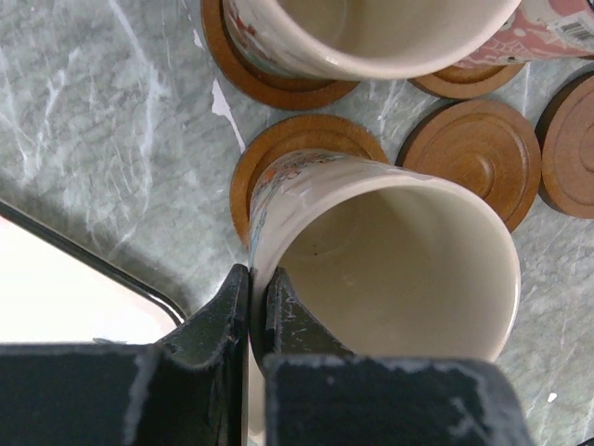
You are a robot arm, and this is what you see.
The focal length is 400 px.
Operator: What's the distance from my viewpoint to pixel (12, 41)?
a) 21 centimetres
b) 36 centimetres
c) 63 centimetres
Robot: a
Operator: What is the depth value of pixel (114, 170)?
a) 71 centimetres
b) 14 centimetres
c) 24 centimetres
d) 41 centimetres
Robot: c
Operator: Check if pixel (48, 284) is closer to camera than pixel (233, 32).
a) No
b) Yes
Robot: a
